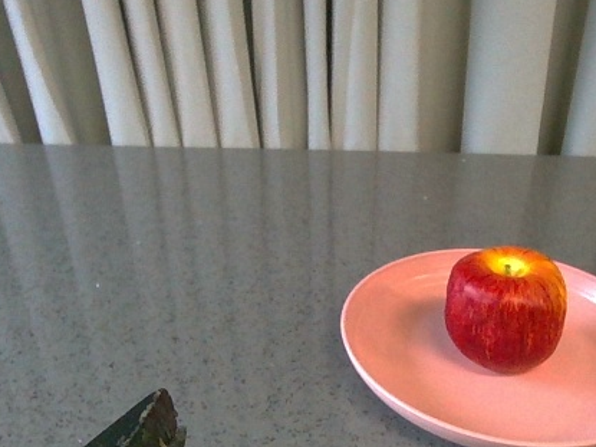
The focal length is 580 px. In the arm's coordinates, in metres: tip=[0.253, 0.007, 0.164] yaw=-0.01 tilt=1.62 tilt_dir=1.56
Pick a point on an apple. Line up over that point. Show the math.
Apple: at (506, 308)
Going straight down, the gripper lands: below the image
Offset right in the image ≈ 0.074 m
Offset up in the image ≈ 0.180 m
Image right, in the arm's axes = (cos(yaw), sin(yaw)) = (cos(-0.01), sin(-0.01)) = (1.000, -0.010)
Image up, in the arm's axes = (-sin(yaw), cos(yaw)) = (0.010, 1.000)
Move = offset right × image right + offset up × image up = 0.074 × (1.000, -0.010) + 0.180 × (0.010, 1.000) = (0.076, 0.179) m
Goal = tip + move = (0.253, 0.007) + (0.076, 0.179) = (0.329, 0.186) m
Length of the move = √(0.076² + 0.179²) = 0.194 m
Already lined up (within 0.02 m)? 0.194 ≥ 0.02, so no
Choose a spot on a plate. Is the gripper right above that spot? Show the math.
Plate: at (398, 355)
Going straight down, the gripper lands: below the image
Offset right in the image ≈ 0.024 m
Offset up in the image ≈ 0.209 m
Image right, in the arm's axes = (cos(yaw), sin(yaw)) = (cos(-0.01), sin(-0.01)) = (1.000, -0.010)
Image up, in the arm's axes = (-sin(yaw), cos(yaw)) = (0.010, 1.000)
Move = offset right × image right + offset up × image up = 0.024 × (1.000, -0.010) + 0.209 × (0.010, 1.000) = (0.026, 0.209) m
Goal = tip + move = (0.253, 0.007) + (0.026, 0.209) = (0.279, 0.216) m
Length of the move = √(0.026² + 0.209²) = 0.211 m
Lined up (within 0.02 m)? 0.211 ≥ 0.02, so no
